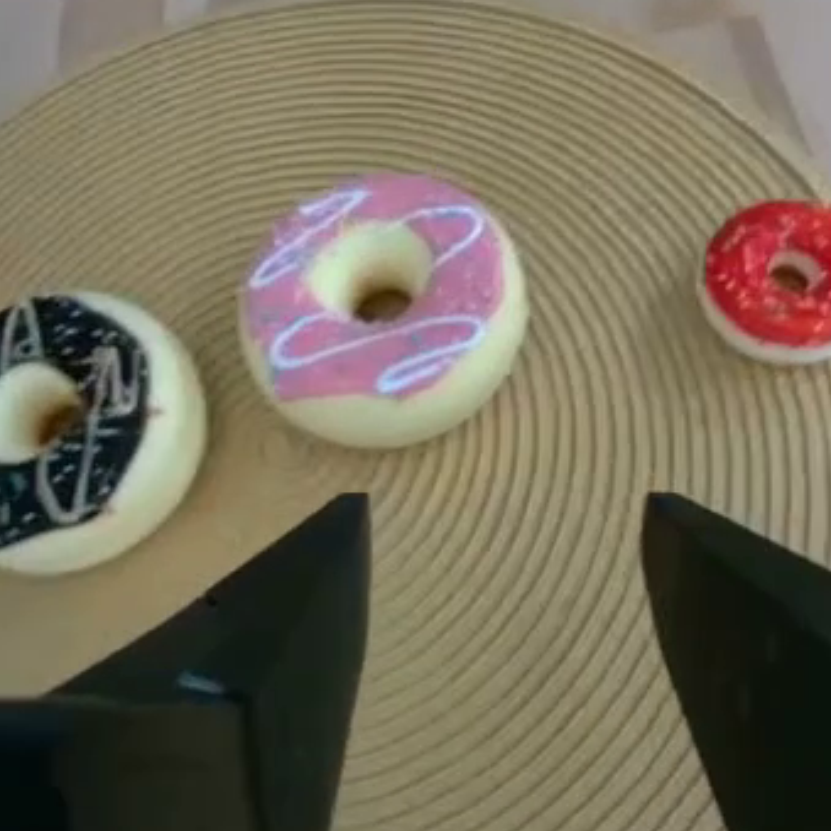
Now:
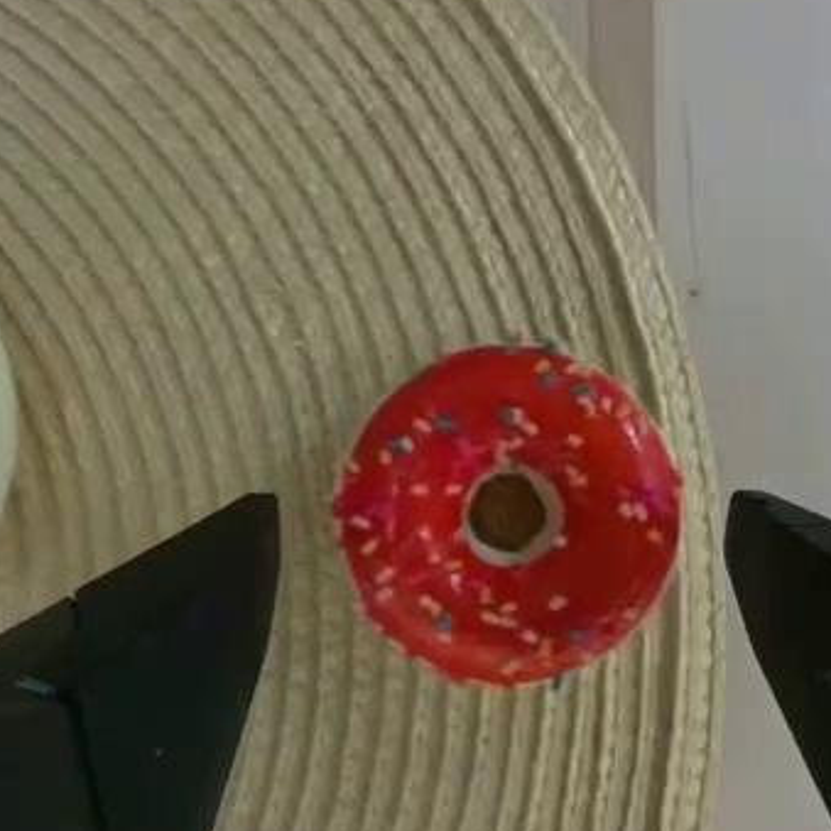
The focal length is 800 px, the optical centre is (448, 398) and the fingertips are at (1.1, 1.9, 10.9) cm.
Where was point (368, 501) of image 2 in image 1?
[723, 266]
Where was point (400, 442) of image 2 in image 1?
[732, 240]
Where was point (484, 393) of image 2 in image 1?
[767, 213]
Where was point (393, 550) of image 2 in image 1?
[744, 283]
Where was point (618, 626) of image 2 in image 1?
out of view
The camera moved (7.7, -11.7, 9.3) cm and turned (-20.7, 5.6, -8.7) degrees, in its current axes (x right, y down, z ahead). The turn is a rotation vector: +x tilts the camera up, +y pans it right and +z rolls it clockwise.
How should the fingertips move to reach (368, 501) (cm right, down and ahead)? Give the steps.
Match in image 1: (723, 266)
Lens distortion: small
Corrected for the turn = (723, 266) rotated by (20.7, -5.6, 8.7) degrees = (708, -9)
Disparity in y = -9 - 501 = -510 px
Pixels from centre = -9 - 398 = -407 px
Depth = (focal length · move down - pixels from centre · move ahead) / disparity = (800 · (-11.7) - (-407) · 9.3) / (-510) = (-9360 - (-3785.1)) / (-510) = -5574.9 / (-510) = 10.9 cm
Right of the camera = (x - centre x) · depth / focal length = (368 - 448) · 10.9 / 800 = -1.1 cm
Down from the camera = (y - centre y) · depth / focal length = (501 - 398) · 10.9 / 800 = 1.4 cm
Offset = (right, down, depth) - fingertips = (-1.1, 1.4, 10.9) - (1.1, 1.9, 10.9) = (-2.2, -0.5, 0.0) cm
Would the fingertips close on that exact spot? maybe
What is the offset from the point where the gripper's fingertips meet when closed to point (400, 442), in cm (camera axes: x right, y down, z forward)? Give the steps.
Match in image 1: (732, 240)
Lens distortion: small
Corrected for the turn = (732, 240) rotated by (20.7, -5.6, 8.7) degrees = (725, -39)
Disparity in y = -39 - 442 = -481 px
Pixels from centre = -39 - 398 = -437 px
Depth = (focal length · move down - pixels from centre · move ahead) / disparity = (800 · (-11.7) - (-437) · 9.3) / (-481) = (-9360 - (-4064.1)) / (-481) = -5295.9 / (-481) = 11.0 cm
Right of the camera = (x - centre x) · depth / focal length = (400 - 448) · 11.0 / 800 = -0.7 cm
Down from the camera = (y - centre y) · depth / focal length = (442 - 398) · 11.0 / 800 = 0.6 cm
Offset = (right, down, depth) - fingertips = (-0.7, 0.6, 11.0) - (1.1, 1.9, 10.9) = (-1.8, -1.3, 0.1) cm
Would the fingertips close on that exact spot? maybe
